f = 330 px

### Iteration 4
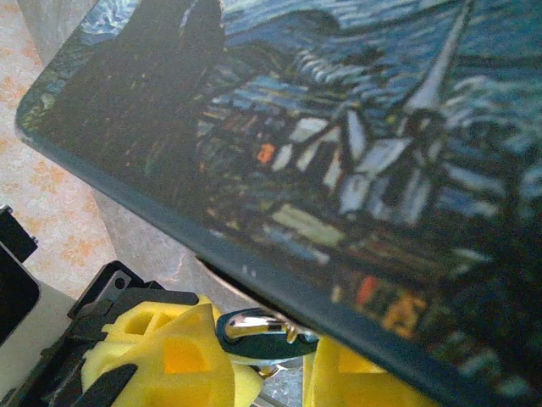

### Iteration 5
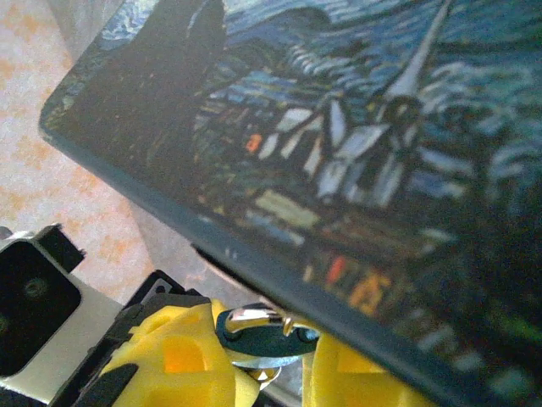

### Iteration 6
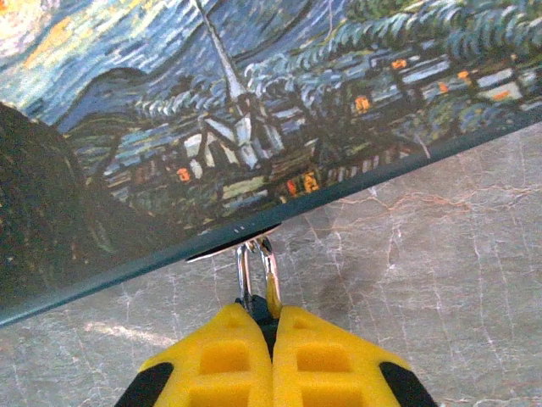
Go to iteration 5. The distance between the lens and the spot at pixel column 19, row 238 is thirteen centimetres.
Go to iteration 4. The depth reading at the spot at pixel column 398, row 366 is five centimetres.
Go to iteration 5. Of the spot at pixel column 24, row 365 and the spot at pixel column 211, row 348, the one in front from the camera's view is the spot at pixel column 211, row 348.
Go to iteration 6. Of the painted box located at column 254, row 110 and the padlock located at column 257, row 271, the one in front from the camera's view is the painted box.
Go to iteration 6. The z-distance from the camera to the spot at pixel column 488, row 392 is thirteen centimetres.
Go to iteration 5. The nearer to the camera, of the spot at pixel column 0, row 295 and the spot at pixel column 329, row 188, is the spot at pixel column 329, row 188.
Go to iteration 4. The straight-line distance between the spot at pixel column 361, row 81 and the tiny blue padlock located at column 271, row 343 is six centimetres.
